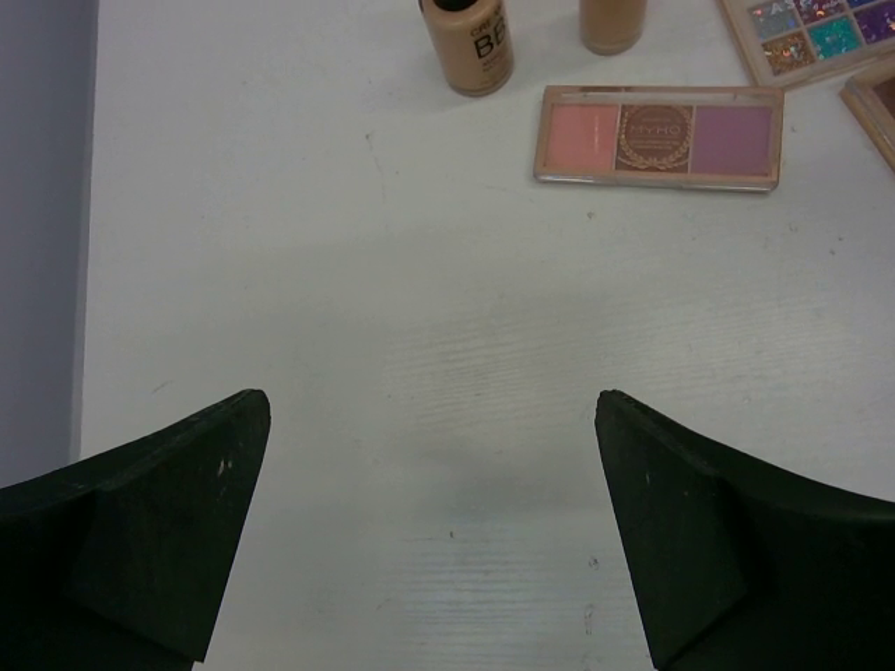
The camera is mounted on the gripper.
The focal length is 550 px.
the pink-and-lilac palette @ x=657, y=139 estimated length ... 10.4 cm
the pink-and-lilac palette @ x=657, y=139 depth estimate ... 24.7 cm
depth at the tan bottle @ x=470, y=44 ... 24.0 cm
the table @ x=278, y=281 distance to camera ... 28.5 cm
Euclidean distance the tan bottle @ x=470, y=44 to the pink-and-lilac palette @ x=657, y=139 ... 9.4 cm
